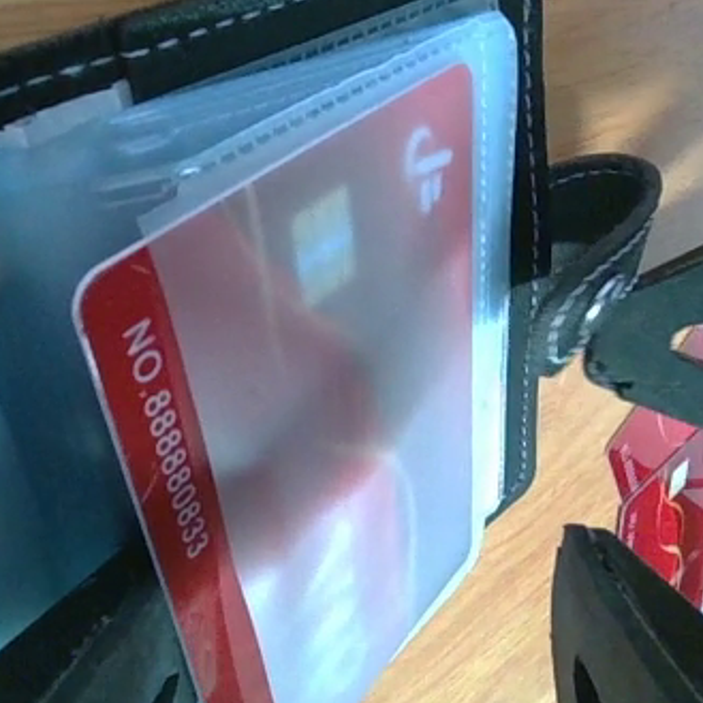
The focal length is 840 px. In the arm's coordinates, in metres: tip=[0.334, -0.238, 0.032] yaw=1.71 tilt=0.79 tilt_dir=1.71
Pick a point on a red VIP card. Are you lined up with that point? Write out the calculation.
Red VIP card: pixel (280, 345)
Going straight down, the gripper lands at: (338, 542)
Offset right in the image: about -0.007 m
Offset up in the image: about 0.030 m
Image right, in the arm's axes = (cos(yaw), sin(yaw)) = (cos(1.71), sin(1.71)) = (-0.139, 0.990)
Image up, in the arm's axes = (-sin(yaw), cos(yaw)) = (-0.990, -0.139)
Move = offset right * image right + offset up * image up = -0.007 * (-0.139, 0.990) + 0.030 * (-0.990, -0.139) = (-0.029, -0.011) m
Target = tip + move = (0.334, -0.238) + (-0.029, -0.011) = (0.305, -0.249) m
Length of the move = sqrt((-0.029)^2 + (-0.011)^2) = 0.031 m
Lined up (within 0.02 m)? 0.031 >= 0.02, so no
